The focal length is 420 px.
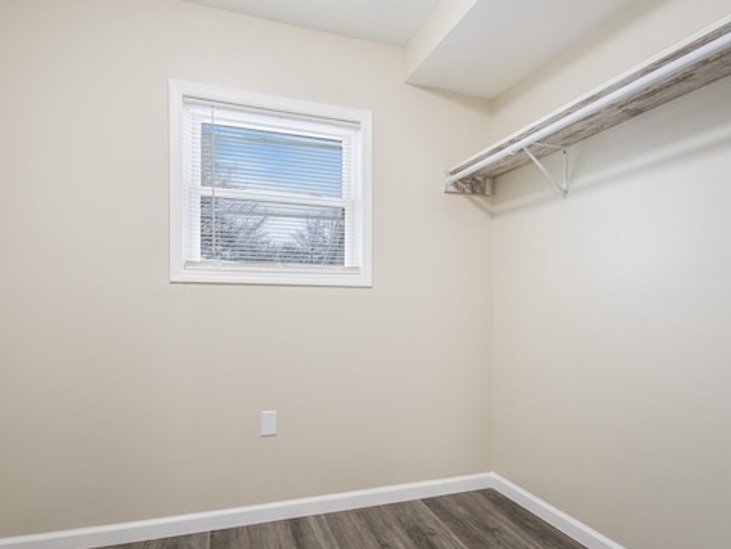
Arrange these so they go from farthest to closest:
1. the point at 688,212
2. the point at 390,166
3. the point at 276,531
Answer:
the point at 390,166 > the point at 276,531 > the point at 688,212

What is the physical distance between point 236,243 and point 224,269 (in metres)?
0.16

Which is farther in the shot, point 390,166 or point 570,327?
point 390,166

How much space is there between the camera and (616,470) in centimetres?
171

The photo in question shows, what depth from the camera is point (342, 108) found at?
230cm

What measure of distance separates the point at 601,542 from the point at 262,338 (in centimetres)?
176

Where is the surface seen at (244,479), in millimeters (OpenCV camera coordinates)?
(-596, 1009, 2032)

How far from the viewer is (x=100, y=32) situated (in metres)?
1.95

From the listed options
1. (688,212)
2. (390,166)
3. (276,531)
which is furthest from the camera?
(390,166)

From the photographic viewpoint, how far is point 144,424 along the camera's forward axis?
1910 mm

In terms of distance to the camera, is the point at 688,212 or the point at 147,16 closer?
the point at 688,212

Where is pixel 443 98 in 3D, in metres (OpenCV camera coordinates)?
(0.46, -1.02, 2.51)

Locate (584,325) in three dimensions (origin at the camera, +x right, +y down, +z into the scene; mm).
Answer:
(999, 237, 1913)

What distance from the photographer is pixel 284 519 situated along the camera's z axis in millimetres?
2055

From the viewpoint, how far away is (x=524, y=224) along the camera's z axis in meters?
2.31

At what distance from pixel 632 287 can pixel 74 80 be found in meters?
2.55

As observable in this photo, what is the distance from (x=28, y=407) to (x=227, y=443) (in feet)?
2.77

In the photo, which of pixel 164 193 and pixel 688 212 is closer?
pixel 688 212

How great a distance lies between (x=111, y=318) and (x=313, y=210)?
1096 millimetres

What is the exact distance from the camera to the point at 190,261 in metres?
2.06

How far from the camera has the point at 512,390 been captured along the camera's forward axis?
7.67 feet

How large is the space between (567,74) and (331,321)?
5.48 feet

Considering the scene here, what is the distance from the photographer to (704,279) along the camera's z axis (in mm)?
1443
